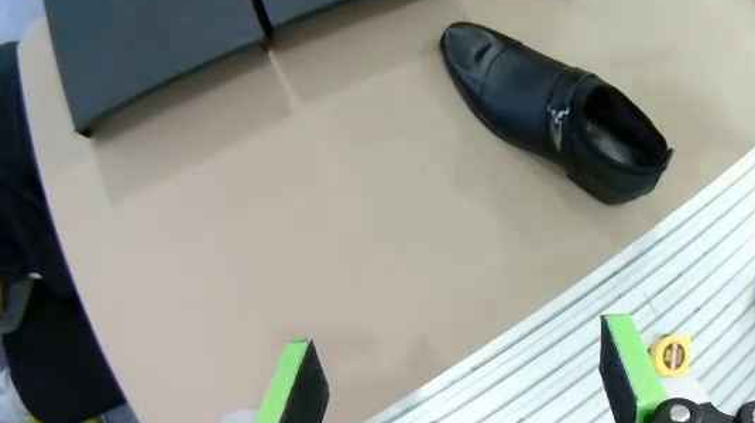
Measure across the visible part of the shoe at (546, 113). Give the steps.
Physical size ~ 9.7 cm
Endpoints: (525, 148), (575, 68)
Apparent size = sqrt((575 - 525)**2 + (148 - 68)**2) = 94 px
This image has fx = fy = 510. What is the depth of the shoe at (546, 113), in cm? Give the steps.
Distance = focal length * physical size / apparent size = 510 * 9.7 / 94 = 52.6 cm
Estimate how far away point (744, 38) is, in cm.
67.2
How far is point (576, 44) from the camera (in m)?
0.599
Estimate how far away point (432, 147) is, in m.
0.528
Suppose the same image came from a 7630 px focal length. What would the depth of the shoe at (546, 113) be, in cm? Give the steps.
Distance = focal length * physical size / apparent size = 7630 * 9.7 / 94 = 787.4 cm
